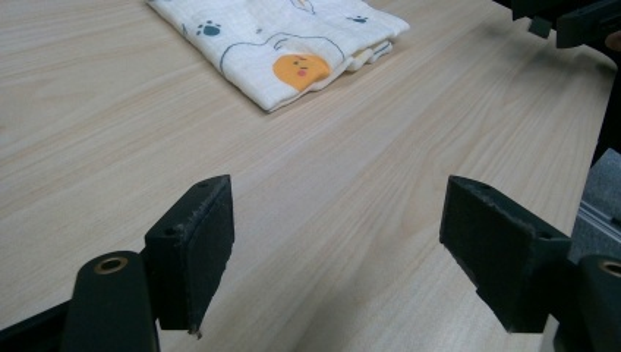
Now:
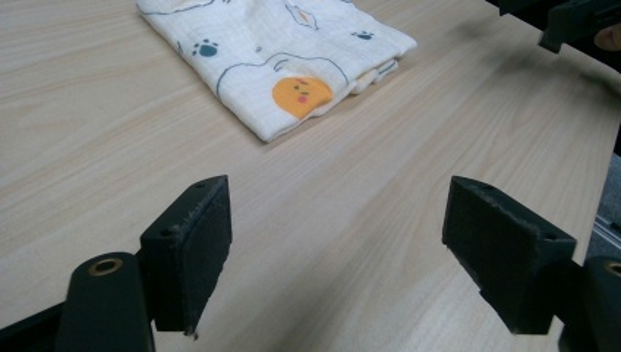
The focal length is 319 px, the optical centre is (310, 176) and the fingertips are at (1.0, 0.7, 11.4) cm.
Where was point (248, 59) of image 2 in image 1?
[250, 39]
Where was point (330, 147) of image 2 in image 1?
[329, 117]
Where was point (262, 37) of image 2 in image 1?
[262, 20]
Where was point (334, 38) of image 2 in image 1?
[330, 21]
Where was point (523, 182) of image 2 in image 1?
[514, 151]
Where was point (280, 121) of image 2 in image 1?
[281, 92]
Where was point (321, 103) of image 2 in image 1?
[319, 77]
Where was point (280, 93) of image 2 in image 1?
[280, 67]
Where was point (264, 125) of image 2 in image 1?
[266, 95]
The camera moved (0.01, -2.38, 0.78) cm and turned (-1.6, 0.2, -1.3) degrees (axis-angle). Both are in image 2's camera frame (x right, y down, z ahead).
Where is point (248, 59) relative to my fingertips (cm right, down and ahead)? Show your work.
In image 1: (250, 39)
Lens distortion: small
With the camera's turn undone = (250, 39) rotated by (1.6, -0.2, 1.3) degrees = (251, 27)
Shift in y = 27 - 59 = -32 px
Pixels from centre = 27 - 176 = -149 px
Depth = (focal length × move down - pixels from centre × move ahead) / shift = (319 × (-2.38) - (-149) × 0.78) / (-32) = (-759.22 - (-116.22)) / (-32) = -643 / (-32) = 20.1 cm
Right of the camera = (x - centre x) × depth / focal length = (248 - 310) × 20.1 / 319 = -3.9 cm
Down from the camera = (y - centre y) × depth / focal length = (59 - 176) × 20.1 / 319 = -7.4 cm
Offset = (right, down, depth) - fingertips = (-3.9, -7.4, 20.1) - (1.0, 0.7, 11.4) = (-4.9, -8.1, 8.7) cm
Between the fingers? no
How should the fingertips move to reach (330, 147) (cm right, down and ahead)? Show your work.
In image 1: (329, 117)
Lens distortion: small
With the camera's turn undone = (329, 117) rotated by (1.6, -0.2, 1.3) degrees = (329, 108)
Shift in y = 108 - 147 = -39 px
Pixels from centre = 108 - 176 = -68 px
Depth = (focal length × move down - pixels from centre × move ahead) / shift = (319 × (-2.38) - (-68) × 0.78) / (-39) = (-759.22 - (-53.04)) / (-39) = -706.18 / (-39) = 18.1 cm
Right of the camera = (x - centre x) × depth / focal length = (330 - 310) × 18.1 / 319 = 1.1 cm
Down from the camera = (y - centre y) × depth / focal length = (147 - 176) × 18.1 / 319 = -1.6 cm
Offset = (right, down, depth) - fingertips = (1.1, -1.6, 18.1) - (1.0, 0.7, 11.4) = (0.1, -2.3, 6.7) cm
Between the fingers? no
